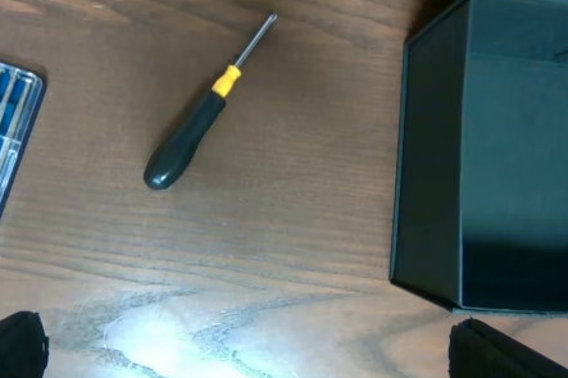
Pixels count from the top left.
<question>which way to nudge the arm for the yellow-collared screwdriver near (175,153), left or right
Format: JSON</question>
<answer>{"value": "left"}</answer>
<question>how far in front of the tool tip is the yellow-collared screwdriver near (175,153), along the approach
Use inches. Format: JSON</question>
<answer>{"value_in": 7.3}</answer>
